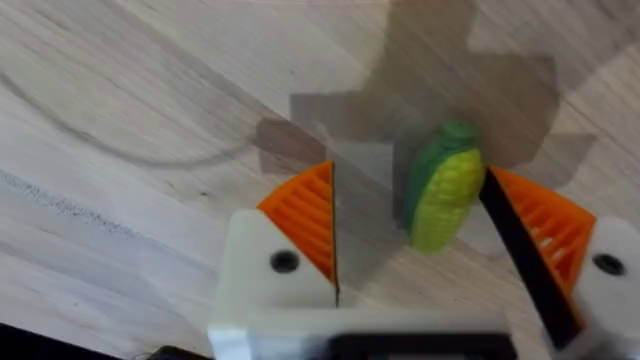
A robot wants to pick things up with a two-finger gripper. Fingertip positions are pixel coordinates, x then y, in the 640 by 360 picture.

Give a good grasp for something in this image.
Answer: [[366, 179], [495, 194]]

